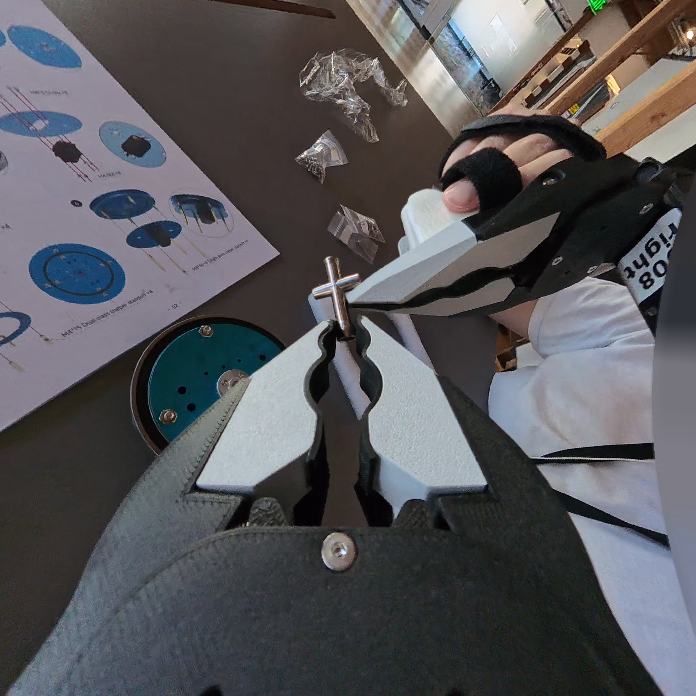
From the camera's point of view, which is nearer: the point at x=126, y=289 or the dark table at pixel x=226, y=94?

The point at x=126, y=289

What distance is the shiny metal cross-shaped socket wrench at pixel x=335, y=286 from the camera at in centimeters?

14.9 cm

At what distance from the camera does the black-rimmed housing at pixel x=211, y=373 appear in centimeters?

16.1 cm

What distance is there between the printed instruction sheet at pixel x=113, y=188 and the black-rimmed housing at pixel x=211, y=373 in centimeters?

14.8 cm

